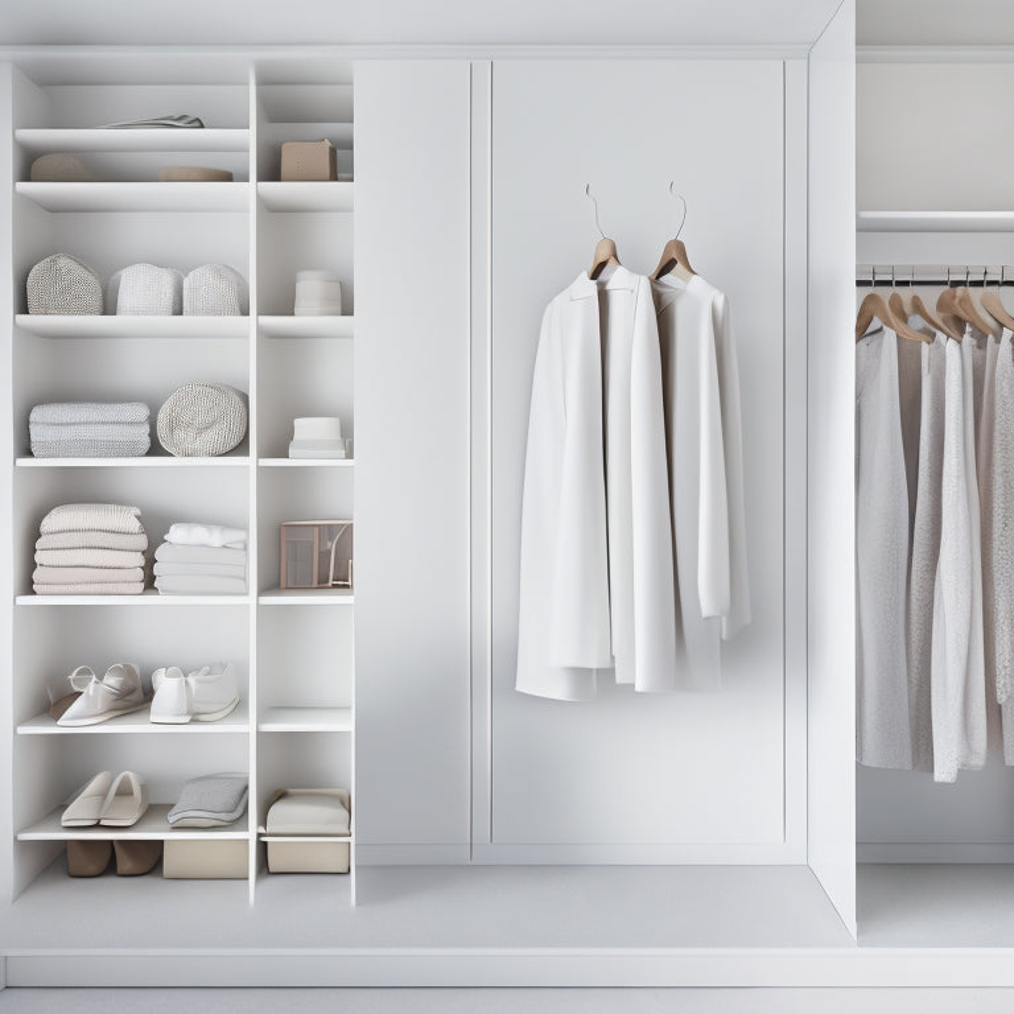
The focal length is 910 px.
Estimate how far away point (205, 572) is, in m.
2.537
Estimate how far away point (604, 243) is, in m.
2.352
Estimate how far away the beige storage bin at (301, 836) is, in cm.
250.0
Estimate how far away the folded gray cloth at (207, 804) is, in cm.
252.9
